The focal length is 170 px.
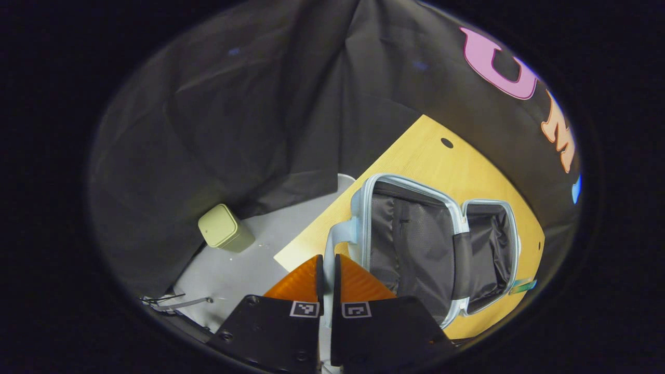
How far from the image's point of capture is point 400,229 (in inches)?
9.47

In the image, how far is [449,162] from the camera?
419 mm

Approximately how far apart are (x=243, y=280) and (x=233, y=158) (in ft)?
2.486

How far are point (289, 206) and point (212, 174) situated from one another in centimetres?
55.4

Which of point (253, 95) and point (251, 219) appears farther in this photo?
point (251, 219)

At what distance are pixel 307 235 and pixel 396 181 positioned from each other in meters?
0.170

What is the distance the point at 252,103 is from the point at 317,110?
319 mm

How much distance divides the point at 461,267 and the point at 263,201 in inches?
36.35

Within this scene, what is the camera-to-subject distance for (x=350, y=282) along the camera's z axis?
90mm

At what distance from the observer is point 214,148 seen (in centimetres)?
43.7

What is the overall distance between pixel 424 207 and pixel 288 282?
25.4cm

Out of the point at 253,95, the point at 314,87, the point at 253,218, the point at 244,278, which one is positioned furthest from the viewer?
the point at 253,218

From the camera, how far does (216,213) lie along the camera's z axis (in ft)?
2.091

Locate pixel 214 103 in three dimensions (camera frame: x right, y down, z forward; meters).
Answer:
(-0.336, -0.275, 0.322)

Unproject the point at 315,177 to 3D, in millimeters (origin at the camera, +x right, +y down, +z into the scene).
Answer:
(-99, -73, 961)

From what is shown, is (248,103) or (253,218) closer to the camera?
(248,103)

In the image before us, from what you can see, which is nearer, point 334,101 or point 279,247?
point 334,101

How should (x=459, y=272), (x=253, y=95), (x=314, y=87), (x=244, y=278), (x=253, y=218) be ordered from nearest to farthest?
(x=459, y=272), (x=253, y=95), (x=314, y=87), (x=244, y=278), (x=253, y=218)

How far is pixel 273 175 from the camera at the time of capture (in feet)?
2.549

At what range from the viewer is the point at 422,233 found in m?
0.237

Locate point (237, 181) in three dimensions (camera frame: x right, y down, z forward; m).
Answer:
(-0.409, -0.036, 0.635)

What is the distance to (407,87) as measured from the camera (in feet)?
1.634

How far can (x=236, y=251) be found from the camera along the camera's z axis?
752 mm
